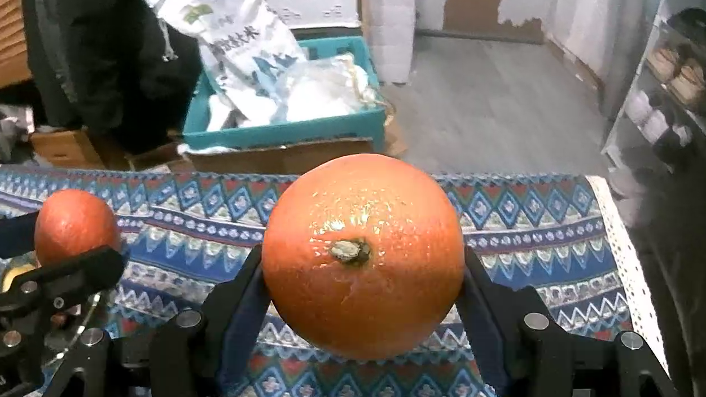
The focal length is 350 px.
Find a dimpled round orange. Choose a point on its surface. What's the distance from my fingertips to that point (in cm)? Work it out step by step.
Where the fingertips would meet: pixel (364, 260), depth: about 12.9 cm
Dimpled round orange: pixel (363, 251), depth: about 8.1 cm
Forward = object depth - fingertip depth = 8.1 - 12.9 = -4.8 cm
Right of the fingertips: about -0.1 cm
Down from the fingertips: about -1.6 cm
Total distance = sqrt(forward^2 + right^2 + down^2) = sqrt((-4.8)^2 + (-0.1)^2 + (-1.6)^2) = 5.1 cm
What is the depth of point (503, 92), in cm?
126.0
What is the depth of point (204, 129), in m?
0.610
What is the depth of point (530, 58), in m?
1.474
